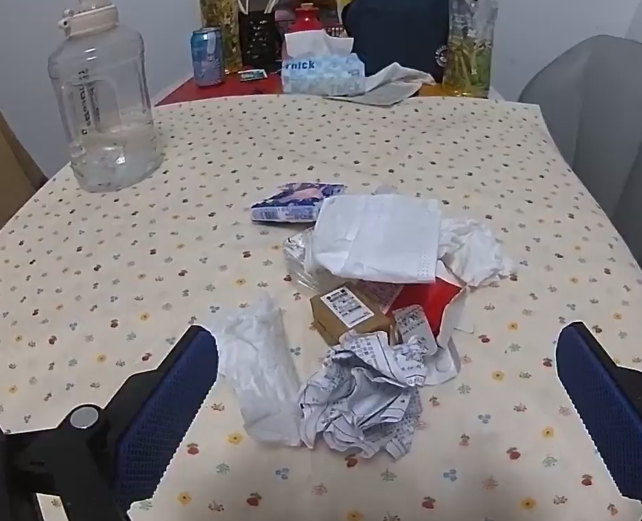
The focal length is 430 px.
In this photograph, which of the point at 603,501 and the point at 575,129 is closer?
the point at 603,501

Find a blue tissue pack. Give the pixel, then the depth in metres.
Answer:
(298,202), 0.356 metres

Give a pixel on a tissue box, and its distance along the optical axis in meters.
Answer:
[323, 69], 0.651 meters

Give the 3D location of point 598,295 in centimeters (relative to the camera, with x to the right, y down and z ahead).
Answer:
(22.0, 3.4, 28.8)

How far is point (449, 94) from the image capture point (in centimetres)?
69.4

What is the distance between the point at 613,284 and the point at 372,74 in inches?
23.74

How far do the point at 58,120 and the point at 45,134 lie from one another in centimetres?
9.6

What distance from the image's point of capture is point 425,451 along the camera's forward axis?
21.3cm

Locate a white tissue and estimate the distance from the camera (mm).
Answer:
(264, 375), 222 mm

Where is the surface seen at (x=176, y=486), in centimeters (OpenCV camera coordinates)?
(-8.3, 12.6, 20.2)

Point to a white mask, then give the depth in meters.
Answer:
(378, 238), 0.276 meters

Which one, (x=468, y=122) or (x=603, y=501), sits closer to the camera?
(x=603, y=501)

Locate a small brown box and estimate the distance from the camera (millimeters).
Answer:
(347, 313), 262 millimeters

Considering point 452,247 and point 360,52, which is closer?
point 452,247

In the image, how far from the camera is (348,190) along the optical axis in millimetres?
429

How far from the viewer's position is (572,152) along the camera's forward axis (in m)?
0.669

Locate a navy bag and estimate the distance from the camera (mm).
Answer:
(398, 17), 679 mm

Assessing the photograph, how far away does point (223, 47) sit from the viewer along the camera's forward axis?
758mm

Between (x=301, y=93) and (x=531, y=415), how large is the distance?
0.599m

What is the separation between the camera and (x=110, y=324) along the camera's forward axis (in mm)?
297

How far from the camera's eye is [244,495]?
0.199 metres

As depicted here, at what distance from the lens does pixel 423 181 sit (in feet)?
1.449

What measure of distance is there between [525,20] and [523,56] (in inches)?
4.29
